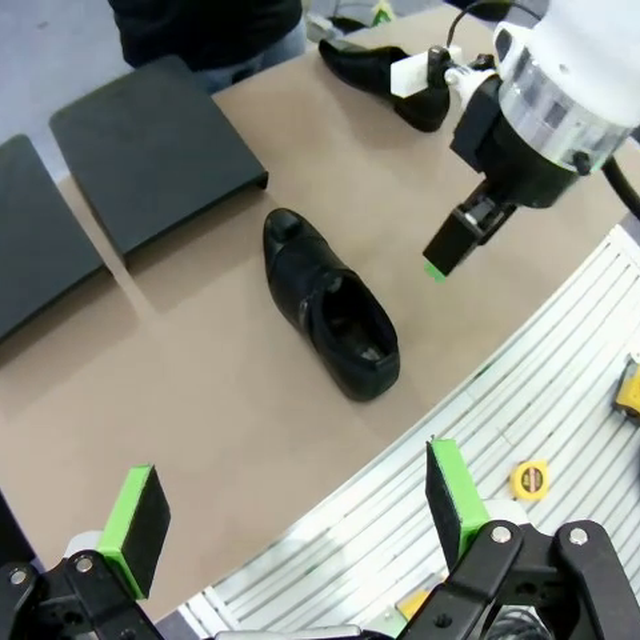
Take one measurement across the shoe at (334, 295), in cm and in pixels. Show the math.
Physical size ≈ 9.4 cm
Edges: (294, 327), (359, 277)
Size in pixels = √((359 - 294)² + (327 - 277)²) = 82 px
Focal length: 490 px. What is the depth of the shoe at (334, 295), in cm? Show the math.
Distance from the camera = focal length · physical size / size in pixels = 490 · 9.4 / 82 = 56.2 cm
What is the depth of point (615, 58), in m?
0.181
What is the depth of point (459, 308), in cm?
60.3
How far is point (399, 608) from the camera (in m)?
0.551
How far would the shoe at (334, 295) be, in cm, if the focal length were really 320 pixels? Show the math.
Distance from the camera = focal length · physical size / size in pixels = 320 · 9.4 / 82 = 36.7 cm
